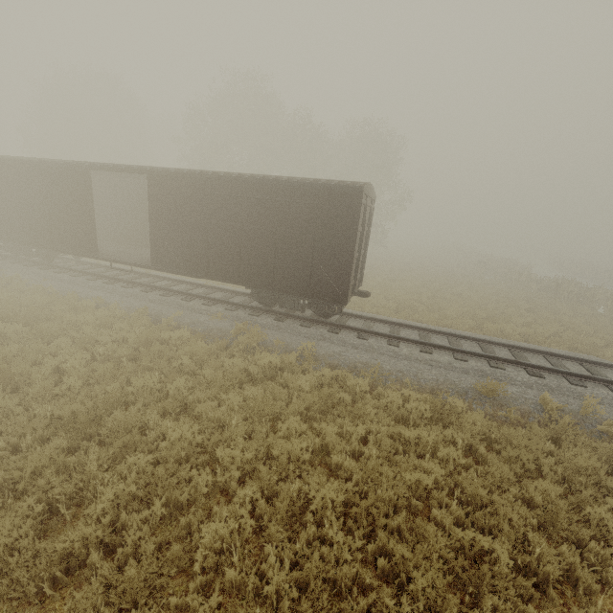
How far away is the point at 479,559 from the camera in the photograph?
450 cm

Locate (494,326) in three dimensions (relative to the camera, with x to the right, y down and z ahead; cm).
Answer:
(799, 83, 1302)

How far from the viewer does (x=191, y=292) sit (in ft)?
42.1

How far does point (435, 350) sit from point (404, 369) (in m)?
1.90

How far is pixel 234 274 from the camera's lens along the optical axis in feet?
36.4

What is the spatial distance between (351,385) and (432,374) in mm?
2598

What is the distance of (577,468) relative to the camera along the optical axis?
595 cm

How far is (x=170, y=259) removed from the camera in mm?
11781

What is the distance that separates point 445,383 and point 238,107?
30.4 m

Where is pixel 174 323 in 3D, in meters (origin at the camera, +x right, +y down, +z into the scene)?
(-4.56, 0.58, 10.61)

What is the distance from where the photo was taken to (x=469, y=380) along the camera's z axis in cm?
870

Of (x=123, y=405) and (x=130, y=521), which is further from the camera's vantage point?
(x=123, y=405)

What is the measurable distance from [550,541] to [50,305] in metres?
14.8

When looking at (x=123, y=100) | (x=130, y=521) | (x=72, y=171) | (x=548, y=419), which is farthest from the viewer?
(x=123, y=100)

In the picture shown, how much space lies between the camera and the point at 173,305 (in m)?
12.1

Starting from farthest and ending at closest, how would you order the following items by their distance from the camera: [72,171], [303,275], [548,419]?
1. [72,171]
2. [303,275]
3. [548,419]

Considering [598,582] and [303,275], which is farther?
[303,275]

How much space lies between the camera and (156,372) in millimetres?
7957

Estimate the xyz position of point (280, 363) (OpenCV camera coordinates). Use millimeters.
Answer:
(-756, 1636, 8797)

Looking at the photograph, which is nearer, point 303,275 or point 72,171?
point 303,275

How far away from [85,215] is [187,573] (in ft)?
44.3
